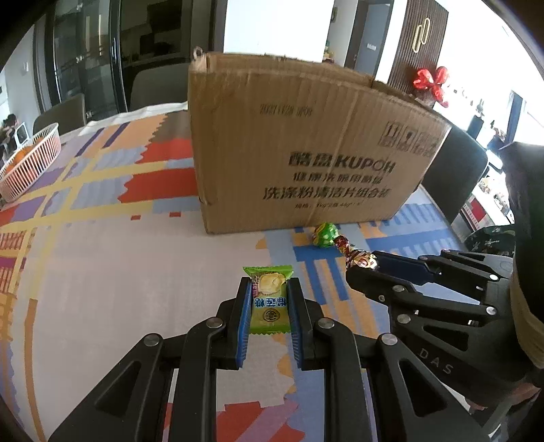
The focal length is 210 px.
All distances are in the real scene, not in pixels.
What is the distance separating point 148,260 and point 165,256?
1.8 centimetres

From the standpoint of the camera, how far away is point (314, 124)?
12.1 cm

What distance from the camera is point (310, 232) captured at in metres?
0.217

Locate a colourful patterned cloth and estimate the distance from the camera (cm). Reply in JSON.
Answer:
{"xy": [101, 271], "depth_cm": 15.8}

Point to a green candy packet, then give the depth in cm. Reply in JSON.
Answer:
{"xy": [270, 300], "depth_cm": 11.3}

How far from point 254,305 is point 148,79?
748 millimetres

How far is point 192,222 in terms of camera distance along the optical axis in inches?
8.23

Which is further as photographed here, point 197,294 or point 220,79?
point 197,294

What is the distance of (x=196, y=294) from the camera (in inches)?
6.41

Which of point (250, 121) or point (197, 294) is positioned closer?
point (250, 121)

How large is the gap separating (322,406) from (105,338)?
18.6 cm

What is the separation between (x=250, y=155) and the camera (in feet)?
0.439

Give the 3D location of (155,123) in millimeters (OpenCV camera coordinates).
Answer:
(-252, -239, 369)

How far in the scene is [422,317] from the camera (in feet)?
0.262

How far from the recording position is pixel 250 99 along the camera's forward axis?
0.101 m

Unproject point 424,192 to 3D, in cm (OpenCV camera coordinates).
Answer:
(28.9, -7.2, 30.6)

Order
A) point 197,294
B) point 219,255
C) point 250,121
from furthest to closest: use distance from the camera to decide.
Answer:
point 219,255
point 197,294
point 250,121

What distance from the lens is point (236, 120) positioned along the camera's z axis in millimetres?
111

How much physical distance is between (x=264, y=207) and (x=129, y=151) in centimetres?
29.4
